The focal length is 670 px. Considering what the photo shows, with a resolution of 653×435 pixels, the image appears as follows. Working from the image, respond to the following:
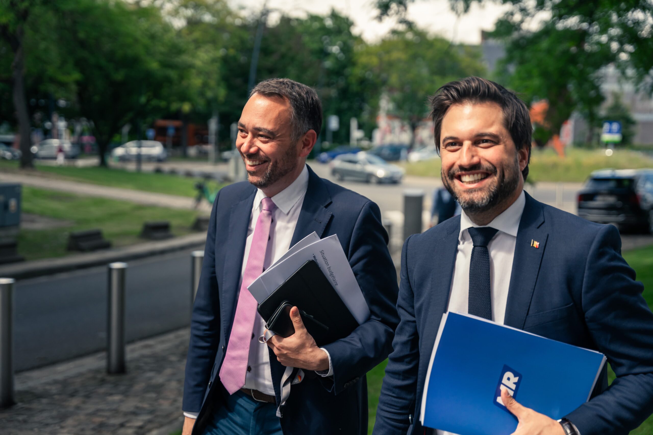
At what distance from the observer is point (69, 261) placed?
1159 centimetres

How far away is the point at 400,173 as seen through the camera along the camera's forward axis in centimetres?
3459

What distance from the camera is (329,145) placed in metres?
65.9

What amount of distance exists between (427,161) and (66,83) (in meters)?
23.1

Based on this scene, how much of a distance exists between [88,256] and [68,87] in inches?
886

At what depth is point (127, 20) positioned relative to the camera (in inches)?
1184

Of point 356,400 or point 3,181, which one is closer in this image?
point 356,400

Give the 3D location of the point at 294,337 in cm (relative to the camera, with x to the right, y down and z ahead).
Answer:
(-10, 39, 214)

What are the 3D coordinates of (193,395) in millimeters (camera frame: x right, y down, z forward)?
(-508, 680, 2543)

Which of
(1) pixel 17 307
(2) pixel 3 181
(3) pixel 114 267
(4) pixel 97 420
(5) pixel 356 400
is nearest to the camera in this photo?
(5) pixel 356 400

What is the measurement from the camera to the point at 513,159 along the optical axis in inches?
72.2

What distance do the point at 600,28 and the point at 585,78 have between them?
4.21 ft

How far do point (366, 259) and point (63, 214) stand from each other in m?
16.7

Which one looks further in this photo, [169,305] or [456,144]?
[169,305]

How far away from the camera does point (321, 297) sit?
7.18 feet

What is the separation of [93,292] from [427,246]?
8.55 m

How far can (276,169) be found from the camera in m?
2.47

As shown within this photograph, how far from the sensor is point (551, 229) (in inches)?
72.0

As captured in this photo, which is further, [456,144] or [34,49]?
[34,49]

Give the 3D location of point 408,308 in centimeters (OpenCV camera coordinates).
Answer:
(25, 28, 206)

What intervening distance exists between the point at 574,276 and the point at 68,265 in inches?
427

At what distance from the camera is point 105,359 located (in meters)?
6.61

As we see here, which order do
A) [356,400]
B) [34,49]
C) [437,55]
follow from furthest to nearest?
[437,55] → [34,49] → [356,400]
